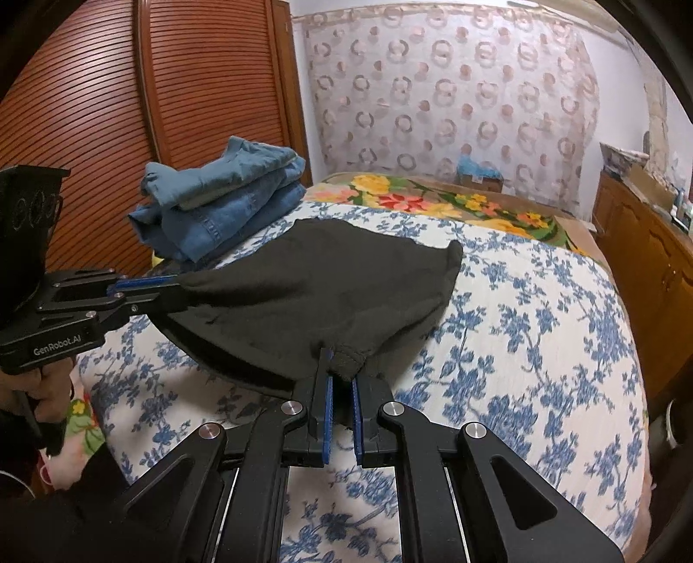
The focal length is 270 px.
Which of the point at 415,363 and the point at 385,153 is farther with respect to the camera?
the point at 385,153

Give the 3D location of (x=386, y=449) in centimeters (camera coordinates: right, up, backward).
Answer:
(1.4, -4.7, -6.7)

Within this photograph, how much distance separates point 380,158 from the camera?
78.55 inches

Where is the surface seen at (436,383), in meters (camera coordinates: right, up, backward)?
(0.074, -0.073, -0.184)

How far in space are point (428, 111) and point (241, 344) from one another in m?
2.076

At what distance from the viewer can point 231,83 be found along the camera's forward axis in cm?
80.9

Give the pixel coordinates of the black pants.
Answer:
(329, 277)

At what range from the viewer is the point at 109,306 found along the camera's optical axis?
112 mm

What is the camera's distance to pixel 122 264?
681 mm

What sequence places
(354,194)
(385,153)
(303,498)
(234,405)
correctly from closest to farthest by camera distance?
1. (303,498)
2. (234,405)
3. (354,194)
4. (385,153)

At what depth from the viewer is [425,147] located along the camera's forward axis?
177.0cm

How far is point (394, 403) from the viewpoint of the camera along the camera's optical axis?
3.19 inches

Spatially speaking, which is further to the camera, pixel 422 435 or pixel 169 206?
pixel 169 206

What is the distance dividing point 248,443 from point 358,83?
2291 millimetres

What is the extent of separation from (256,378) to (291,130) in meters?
1.415

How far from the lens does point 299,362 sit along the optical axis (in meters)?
0.148

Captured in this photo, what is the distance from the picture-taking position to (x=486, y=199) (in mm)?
1117

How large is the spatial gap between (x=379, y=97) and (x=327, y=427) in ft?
7.242
